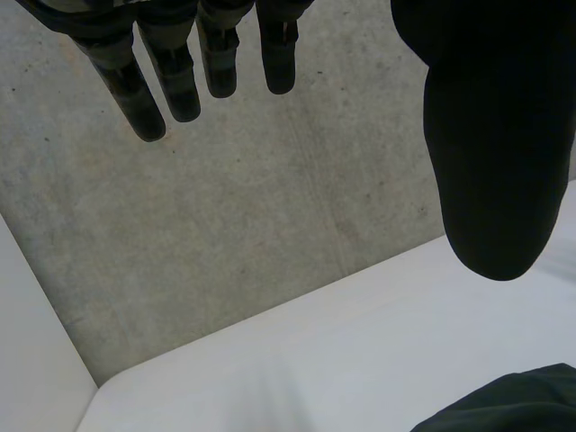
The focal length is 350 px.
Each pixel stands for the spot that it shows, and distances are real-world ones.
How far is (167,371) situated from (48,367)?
0.196 m

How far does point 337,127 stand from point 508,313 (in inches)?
17.80

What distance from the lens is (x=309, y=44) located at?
0.689 metres

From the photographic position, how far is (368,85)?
0.727 metres

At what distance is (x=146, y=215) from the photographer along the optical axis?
683mm

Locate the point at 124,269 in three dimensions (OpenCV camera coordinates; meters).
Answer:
(-0.323, 0.100, 0.692)

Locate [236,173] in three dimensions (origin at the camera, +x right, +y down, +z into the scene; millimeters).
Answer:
(-105, -91, 704)

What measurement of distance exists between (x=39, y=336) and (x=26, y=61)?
472mm

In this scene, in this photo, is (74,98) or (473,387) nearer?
(473,387)

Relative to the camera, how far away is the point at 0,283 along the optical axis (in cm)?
56.9

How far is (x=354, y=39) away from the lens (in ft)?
2.313

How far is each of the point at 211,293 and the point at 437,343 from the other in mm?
446

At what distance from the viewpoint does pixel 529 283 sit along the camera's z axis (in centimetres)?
53.0

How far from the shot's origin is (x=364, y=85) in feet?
2.381

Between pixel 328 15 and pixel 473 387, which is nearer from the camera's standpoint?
pixel 473 387

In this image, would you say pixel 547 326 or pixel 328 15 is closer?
pixel 547 326

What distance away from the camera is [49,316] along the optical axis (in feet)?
2.123

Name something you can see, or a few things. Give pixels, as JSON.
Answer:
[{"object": "shorts", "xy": [513, 406]}]
